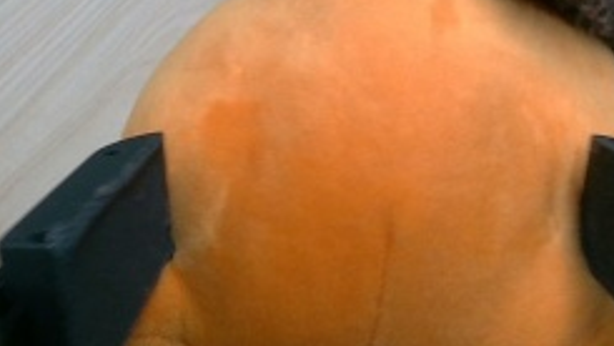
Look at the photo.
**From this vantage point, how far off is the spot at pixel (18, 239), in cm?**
6.5

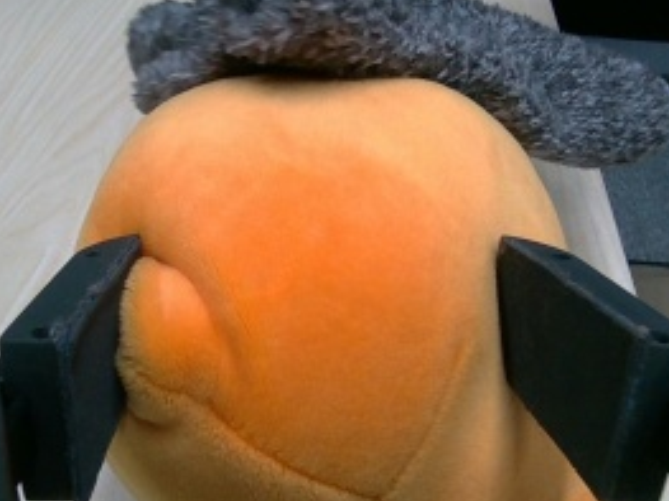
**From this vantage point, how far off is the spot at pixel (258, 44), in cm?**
10.6

